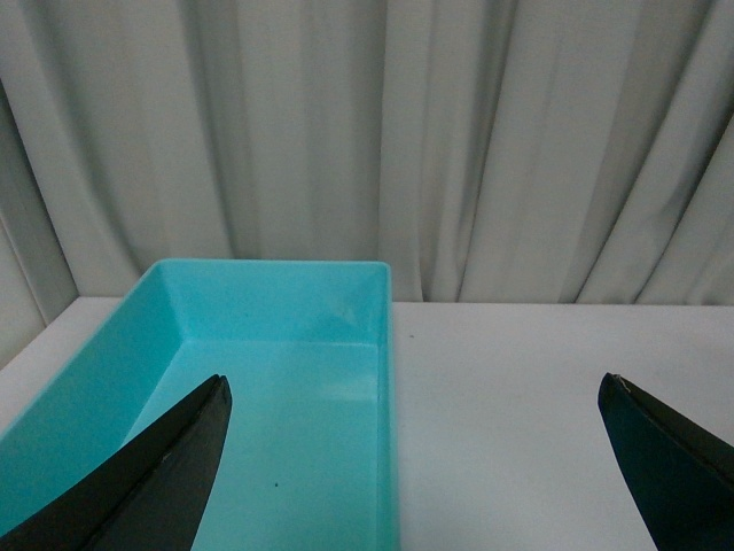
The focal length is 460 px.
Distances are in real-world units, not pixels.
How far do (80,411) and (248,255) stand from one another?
0.851 ft

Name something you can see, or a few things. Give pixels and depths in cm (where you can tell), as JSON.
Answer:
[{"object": "pale curtain", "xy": [367, 138], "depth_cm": 46.2}, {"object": "turquoise bin", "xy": [385, 344]}]

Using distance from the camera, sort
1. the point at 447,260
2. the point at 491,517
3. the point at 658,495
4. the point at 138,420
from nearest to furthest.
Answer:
the point at 658,495 → the point at 491,517 → the point at 138,420 → the point at 447,260

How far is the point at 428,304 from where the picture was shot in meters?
0.588

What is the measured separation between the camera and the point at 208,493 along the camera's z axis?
3.57 inches

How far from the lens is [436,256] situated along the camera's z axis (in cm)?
54.5

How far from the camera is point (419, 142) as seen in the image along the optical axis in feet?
1.454

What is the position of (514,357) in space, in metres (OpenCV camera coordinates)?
(0.162, 0.082, 0.500)

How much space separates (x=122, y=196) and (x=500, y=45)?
430 mm

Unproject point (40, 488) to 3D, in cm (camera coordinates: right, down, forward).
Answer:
(-21.4, 13.5, 29.8)

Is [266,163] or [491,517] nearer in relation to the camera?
[491,517]

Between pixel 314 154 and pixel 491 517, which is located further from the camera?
pixel 314 154

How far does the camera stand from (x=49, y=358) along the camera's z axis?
490 millimetres

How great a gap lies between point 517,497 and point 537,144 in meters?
0.323

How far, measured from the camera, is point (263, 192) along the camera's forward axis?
1.618ft

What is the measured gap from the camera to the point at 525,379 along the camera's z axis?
1.548 feet

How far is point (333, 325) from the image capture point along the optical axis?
1.613 ft

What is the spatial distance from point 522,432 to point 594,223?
25.7cm
